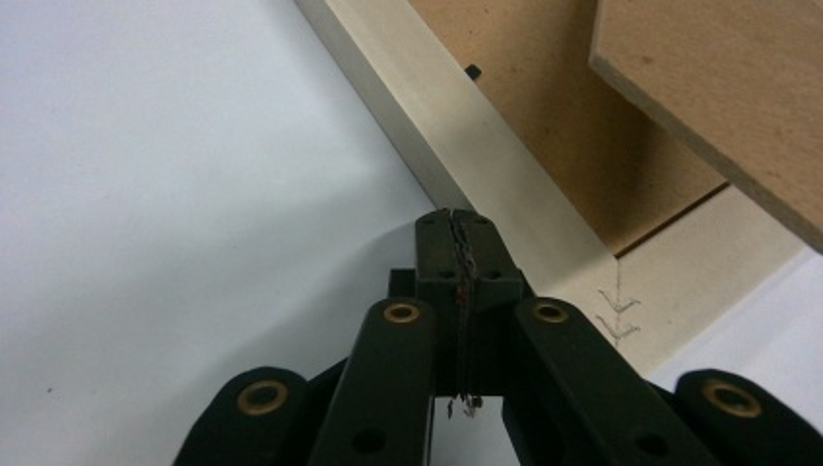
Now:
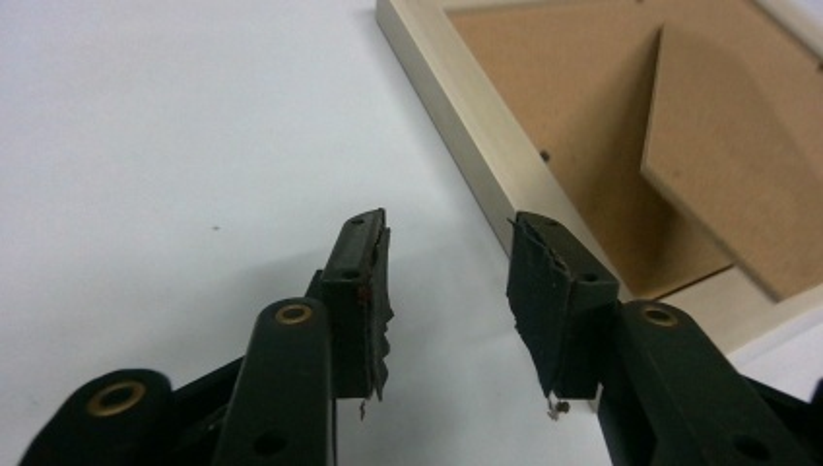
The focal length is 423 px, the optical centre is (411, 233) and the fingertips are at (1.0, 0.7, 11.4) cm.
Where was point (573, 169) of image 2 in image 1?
[514, 85]
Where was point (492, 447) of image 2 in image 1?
out of view
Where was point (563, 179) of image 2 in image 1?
[500, 100]
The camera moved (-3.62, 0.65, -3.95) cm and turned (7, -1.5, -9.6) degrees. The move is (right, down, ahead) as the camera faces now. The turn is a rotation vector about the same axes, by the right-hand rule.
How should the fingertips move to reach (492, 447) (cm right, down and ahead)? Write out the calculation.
Match in image 1: out of view, so can't triangulate
Estimated depth ≈ 12.6 cm
Right of the camera = (x - centre x) * depth / focal length = (492 - 411) * 12.6 / 423 = 2.4 cm
Down from the camera = (y - centre y) * depth / focal length = (447 - 233) * 12.6 / 423 = 6.4 cm
From the fingertips = (right, down, depth) - fingertips = (2.4, 6.4, 12.6) - (1.0, 0.7, 11.4) = (1.4, 5.7, 1.2) cm
Between the fingers? no
